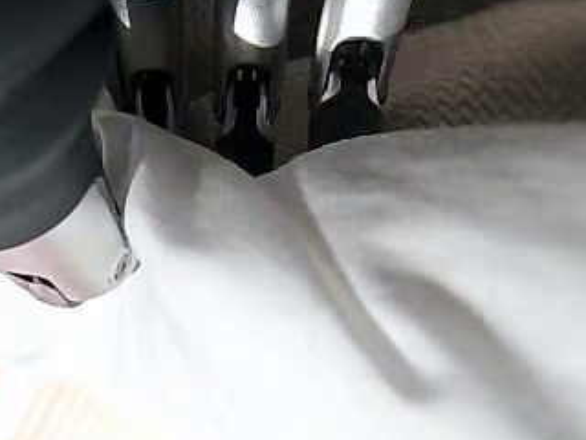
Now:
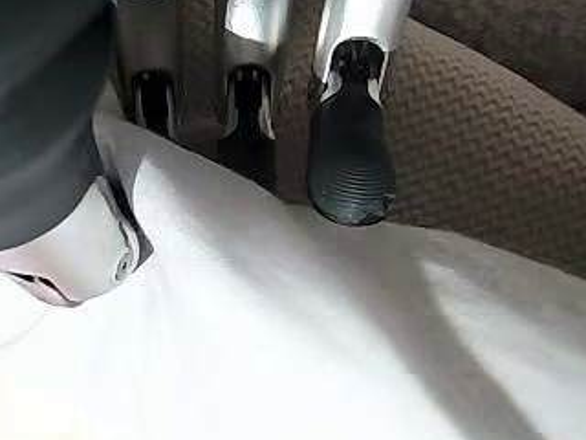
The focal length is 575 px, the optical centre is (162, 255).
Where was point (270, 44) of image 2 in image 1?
moved
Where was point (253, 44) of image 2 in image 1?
moved
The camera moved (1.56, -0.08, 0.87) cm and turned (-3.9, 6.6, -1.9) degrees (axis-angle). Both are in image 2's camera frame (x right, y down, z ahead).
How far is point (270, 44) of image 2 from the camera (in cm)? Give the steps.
In image 1: it moved, so can't triangulate
Depth by eye ≈ 12.4 cm
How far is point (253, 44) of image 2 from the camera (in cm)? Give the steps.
In image 1: it moved, so can't triangulate
Depth by eye ≈ 12.3 cm
